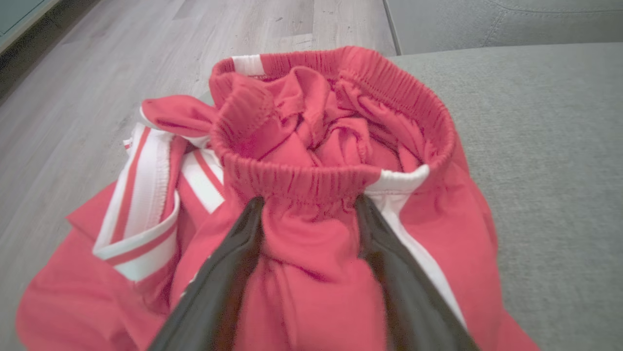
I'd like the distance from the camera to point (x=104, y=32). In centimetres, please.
129.6 centimetres
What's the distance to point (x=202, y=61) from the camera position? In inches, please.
38.6 inches
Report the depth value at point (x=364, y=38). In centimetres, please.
90.7 centimetres
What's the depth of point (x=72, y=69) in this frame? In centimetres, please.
113.4 centimetres
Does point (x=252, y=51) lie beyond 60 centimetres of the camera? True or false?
True
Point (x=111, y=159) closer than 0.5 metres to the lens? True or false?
False
